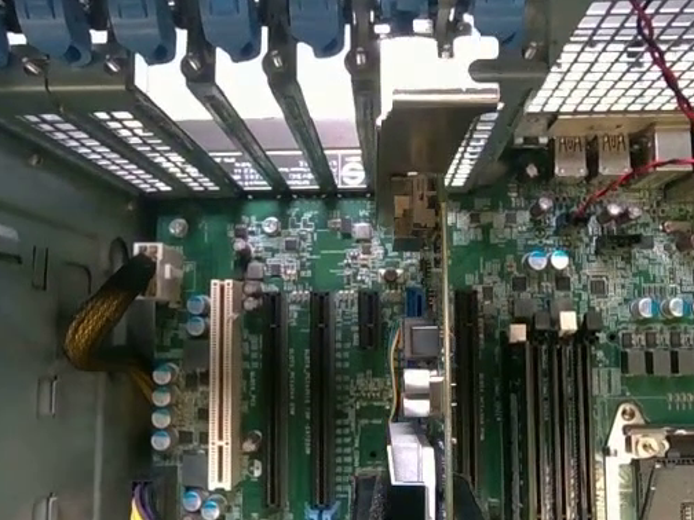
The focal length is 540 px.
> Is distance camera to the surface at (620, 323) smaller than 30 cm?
Yes
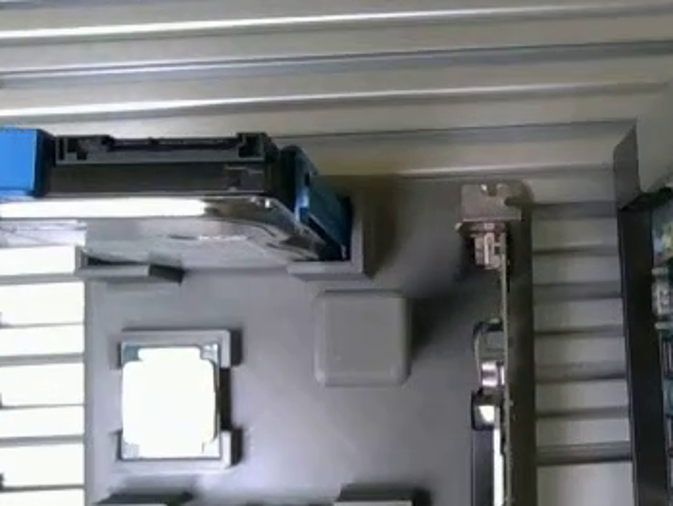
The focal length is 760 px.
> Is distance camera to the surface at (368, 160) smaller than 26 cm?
No
